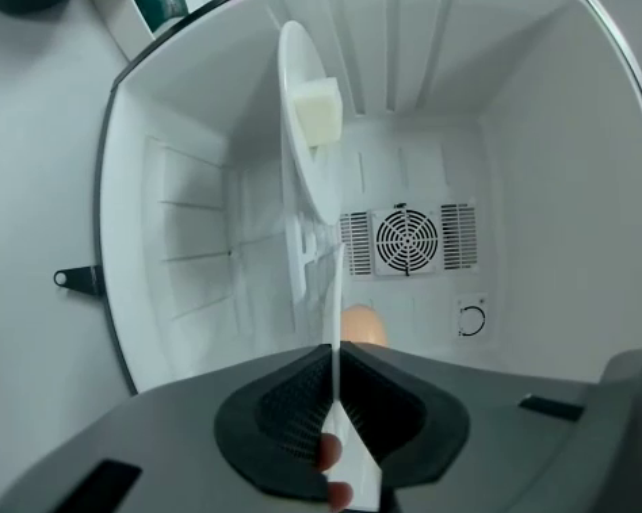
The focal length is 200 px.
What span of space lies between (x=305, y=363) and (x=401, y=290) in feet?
0.722

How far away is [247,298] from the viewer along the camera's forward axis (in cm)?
32.1

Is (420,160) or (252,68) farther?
(420,160)

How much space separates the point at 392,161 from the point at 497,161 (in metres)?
0.141

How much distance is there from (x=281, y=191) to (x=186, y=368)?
10.60 inches

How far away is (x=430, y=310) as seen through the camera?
0.264 m

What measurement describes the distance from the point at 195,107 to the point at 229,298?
25.2 centimetres

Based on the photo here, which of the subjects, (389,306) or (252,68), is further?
(389,306)

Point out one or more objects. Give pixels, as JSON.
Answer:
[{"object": "egg plate", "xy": [337, 305]}]

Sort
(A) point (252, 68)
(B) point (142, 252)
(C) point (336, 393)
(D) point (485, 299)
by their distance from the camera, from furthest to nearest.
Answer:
1. (D) point (485, 299)
2. (B) point (142, 252)
3. (A) point (252, 68)
4. (C) point (336, 393)

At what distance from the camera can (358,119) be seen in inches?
9.68

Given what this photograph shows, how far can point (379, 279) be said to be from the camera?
0.916 ft

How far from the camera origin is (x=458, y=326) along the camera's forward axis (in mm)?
254

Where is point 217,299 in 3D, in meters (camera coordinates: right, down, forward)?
(-0.141, 0.060, 0.263)

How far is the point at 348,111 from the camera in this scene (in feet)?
0.758

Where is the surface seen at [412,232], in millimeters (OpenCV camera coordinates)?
(119, -31, 252)

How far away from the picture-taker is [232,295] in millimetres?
291

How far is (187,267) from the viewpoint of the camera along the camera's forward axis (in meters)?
0.220
